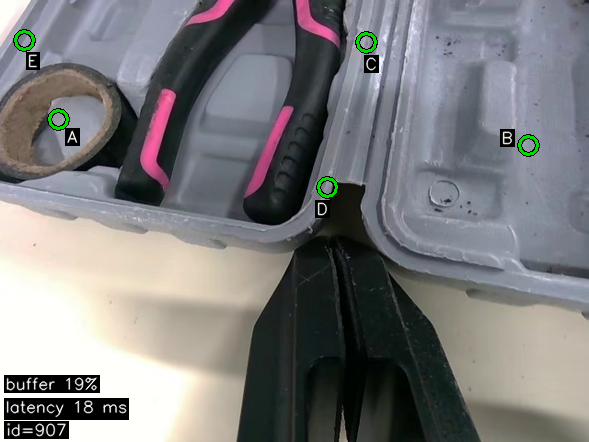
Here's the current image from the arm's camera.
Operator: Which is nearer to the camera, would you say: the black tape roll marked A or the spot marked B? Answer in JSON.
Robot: {"result": "spot marked B"}
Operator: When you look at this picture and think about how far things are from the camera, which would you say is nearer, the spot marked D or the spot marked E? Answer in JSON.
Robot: {"result": "spot marked D"}
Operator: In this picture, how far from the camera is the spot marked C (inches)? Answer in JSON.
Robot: {"result_in": 3.8}
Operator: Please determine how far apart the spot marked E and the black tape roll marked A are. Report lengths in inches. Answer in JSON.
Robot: {"result_in": 1.4}
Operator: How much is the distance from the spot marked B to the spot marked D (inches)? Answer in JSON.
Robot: {"result_in": 2.2}
